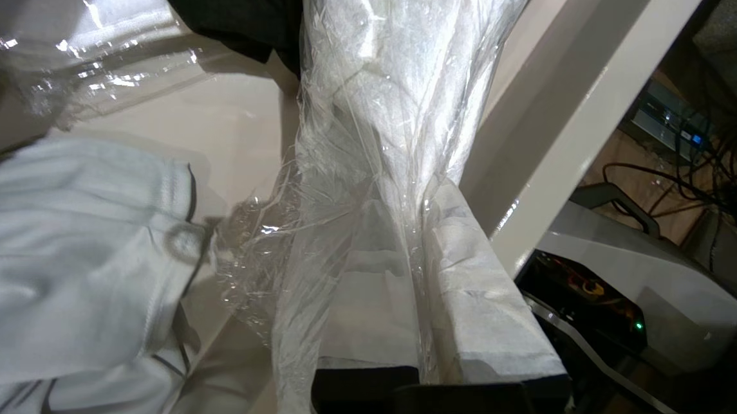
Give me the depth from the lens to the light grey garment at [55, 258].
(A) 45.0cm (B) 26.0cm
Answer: (B) 26.0cm
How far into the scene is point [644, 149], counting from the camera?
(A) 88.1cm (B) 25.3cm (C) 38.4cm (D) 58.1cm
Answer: (A) 88.1cm
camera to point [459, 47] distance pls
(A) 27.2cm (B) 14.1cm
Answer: (B) 14.1cm
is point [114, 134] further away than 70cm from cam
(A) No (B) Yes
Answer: (A) No
